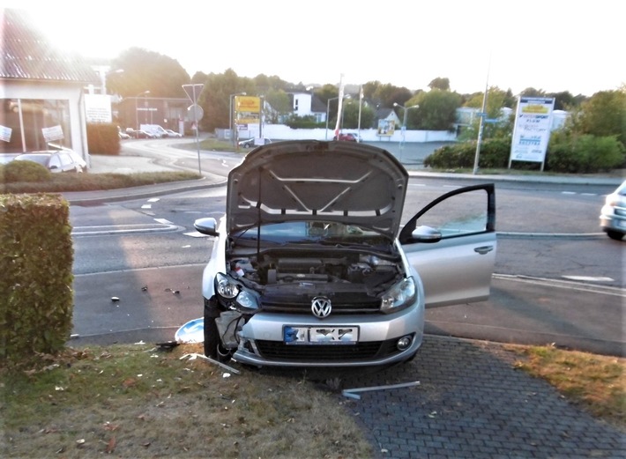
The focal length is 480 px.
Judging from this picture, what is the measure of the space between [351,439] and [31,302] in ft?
8.18

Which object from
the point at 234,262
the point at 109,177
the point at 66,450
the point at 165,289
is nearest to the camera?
the point at 66,450

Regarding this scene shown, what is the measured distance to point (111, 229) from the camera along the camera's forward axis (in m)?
10.5

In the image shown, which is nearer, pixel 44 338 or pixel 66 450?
pixel 66 450

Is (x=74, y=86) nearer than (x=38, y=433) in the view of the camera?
No

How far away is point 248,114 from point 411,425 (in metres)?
47.6

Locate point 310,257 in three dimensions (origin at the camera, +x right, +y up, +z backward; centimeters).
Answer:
(-2, -26, -443)

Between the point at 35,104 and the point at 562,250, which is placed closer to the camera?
the point at 562,250

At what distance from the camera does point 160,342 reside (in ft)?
15.0

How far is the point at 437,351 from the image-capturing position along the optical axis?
4.62 metres

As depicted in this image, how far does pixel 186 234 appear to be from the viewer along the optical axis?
33.2 feet

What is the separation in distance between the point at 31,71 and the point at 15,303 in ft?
66.9

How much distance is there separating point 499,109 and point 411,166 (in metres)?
12.6

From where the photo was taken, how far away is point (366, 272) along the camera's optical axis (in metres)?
4.31

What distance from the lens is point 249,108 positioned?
159 feet

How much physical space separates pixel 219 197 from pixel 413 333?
13.3 meters

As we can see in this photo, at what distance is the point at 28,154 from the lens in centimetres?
1778

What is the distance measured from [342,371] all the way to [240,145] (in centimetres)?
4464

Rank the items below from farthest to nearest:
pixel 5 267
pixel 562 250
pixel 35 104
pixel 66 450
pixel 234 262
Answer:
pixel 35 104, pixel 562 250, pixel 234 262, pixel 5 267, pixel 66 450

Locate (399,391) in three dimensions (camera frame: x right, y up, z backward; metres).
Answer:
(0.69, -1.28, -3.83)

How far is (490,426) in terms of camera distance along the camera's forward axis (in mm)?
3383

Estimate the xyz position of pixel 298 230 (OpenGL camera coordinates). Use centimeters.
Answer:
(-14, -1, -466)

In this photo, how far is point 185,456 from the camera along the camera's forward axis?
2871mm
